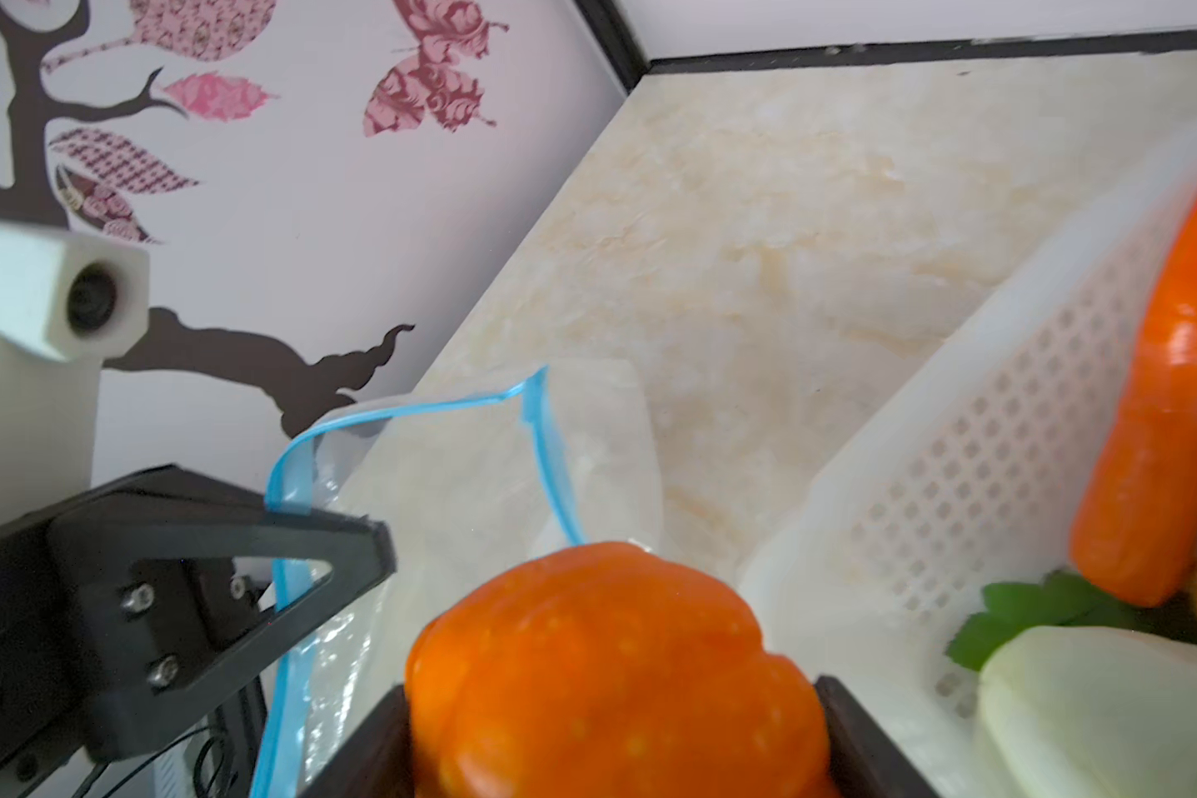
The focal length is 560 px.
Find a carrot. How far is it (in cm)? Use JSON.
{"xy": [1140, 515], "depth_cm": 19.5}
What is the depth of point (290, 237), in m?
0.552
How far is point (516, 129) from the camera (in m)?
0.652
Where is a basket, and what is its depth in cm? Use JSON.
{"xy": [940, 505], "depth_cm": 21.6}
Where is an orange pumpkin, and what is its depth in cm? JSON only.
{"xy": [618, 740], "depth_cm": 6.6}
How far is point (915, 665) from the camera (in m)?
0.250
